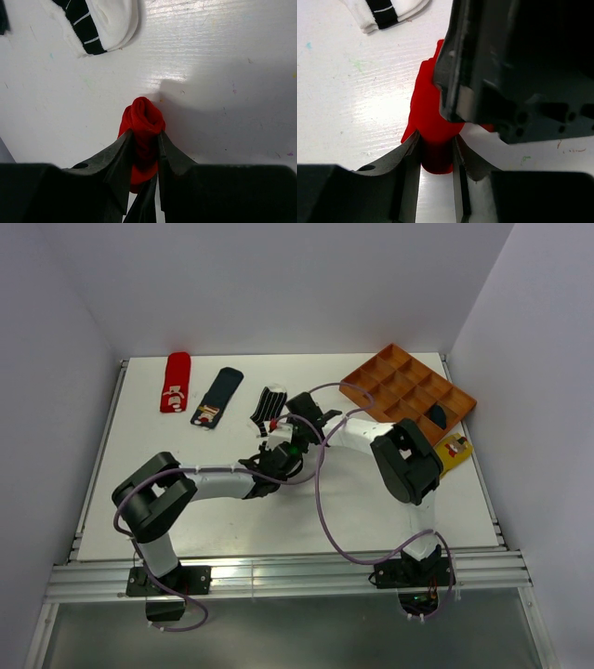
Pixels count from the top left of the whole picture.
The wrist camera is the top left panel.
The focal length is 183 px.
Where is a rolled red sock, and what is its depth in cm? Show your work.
Position in the image: (145, 114)
Endpoints: (130, 191), (147, 99)
Apparent span = √((147 − 130)² + (191 − 99)²) = 94 px
Real span ≈ 8.1 cm
Distance = focal length × real span / apparent span = 183 × 8.1 / 94 = 15.8 cm
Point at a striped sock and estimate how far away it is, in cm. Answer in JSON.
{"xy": [107, 19], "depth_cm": 12.8}
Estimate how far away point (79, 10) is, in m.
0.144
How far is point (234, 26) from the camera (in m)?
0.103
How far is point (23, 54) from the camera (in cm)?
23.8
